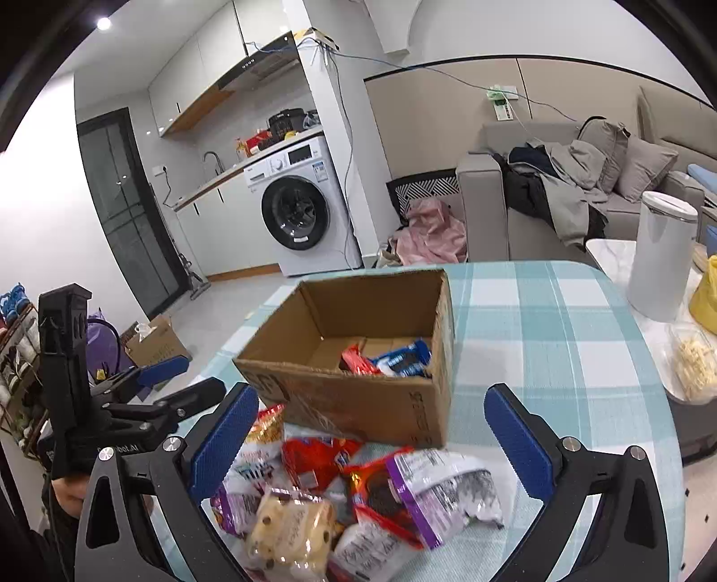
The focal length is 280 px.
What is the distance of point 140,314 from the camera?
1516 mm

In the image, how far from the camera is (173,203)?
2.456 m

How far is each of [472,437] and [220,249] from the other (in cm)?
298.5

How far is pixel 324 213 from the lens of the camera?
185.5cm

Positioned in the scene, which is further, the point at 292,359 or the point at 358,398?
the point at 292,359

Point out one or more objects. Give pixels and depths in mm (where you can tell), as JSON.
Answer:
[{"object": "open cardboard box", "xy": [358, 403], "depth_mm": 226}, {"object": "red packet", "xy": [356, 360], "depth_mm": 298}, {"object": "food tray", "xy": [692, 366]}, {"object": "blue packet", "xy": [405, 358], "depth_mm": 308}, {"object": "white cylindrical canister", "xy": [661, 255]}]

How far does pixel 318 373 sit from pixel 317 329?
0.710 feet

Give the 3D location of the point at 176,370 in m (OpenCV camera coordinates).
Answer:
(-0.162, 0.051, 0.184)

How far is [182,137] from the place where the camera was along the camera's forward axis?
2417 millimetres

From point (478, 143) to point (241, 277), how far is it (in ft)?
8.907

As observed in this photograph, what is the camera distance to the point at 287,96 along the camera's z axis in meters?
2.135

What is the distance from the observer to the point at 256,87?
2119 millimetres

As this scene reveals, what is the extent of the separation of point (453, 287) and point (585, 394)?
307 mm

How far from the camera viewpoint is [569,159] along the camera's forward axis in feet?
3.430

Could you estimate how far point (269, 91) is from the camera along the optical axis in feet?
6.992

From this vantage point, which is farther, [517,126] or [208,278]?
[208,278]

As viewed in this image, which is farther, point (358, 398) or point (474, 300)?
point (474, 300)

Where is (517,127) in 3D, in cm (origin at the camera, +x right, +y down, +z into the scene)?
(121.3, -150.9, 166.6)
